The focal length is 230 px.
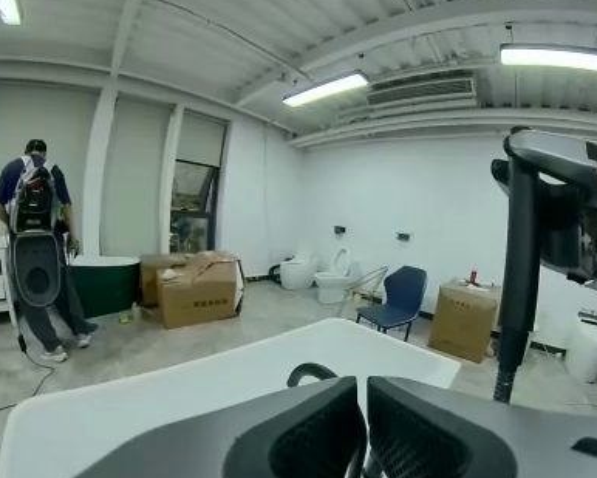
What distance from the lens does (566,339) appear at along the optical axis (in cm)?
131.2

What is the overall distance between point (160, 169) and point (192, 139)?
651 millimetres

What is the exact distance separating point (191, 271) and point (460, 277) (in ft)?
10.285

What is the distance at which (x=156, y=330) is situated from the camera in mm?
2096

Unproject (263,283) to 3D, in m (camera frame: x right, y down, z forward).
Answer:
(-0.606, 0.756, 4.014)

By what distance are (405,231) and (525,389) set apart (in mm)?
2367

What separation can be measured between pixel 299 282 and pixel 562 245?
12.220 ft

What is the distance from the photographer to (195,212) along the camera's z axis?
375.1cm

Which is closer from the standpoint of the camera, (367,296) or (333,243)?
(367,296)

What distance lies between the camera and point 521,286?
0.411 feet

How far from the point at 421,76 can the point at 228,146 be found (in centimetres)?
284.9

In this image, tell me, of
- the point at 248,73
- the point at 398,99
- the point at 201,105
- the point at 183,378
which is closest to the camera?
the point at 183,378

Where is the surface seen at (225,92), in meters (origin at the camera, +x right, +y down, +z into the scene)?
(-1.118, -2.090, 3.171)

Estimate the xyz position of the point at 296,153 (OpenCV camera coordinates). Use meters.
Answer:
(-0.080, -1.614, 4.425)

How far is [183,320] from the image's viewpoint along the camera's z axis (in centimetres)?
221.6

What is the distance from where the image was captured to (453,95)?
6.227ft

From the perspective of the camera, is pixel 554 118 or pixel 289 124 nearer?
pixel 554 118

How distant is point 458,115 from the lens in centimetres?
204.3

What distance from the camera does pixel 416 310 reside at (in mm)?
1682

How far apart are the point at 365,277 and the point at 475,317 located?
6.225ft

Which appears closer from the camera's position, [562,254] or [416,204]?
[562,254]

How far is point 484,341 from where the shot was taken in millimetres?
1537

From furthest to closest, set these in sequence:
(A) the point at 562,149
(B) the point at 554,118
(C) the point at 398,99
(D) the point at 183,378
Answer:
1. (C) the point at 398,99
2. (B) the point at 554,118
3. (D) the point at 183,378
4. (A) the point at 562,149
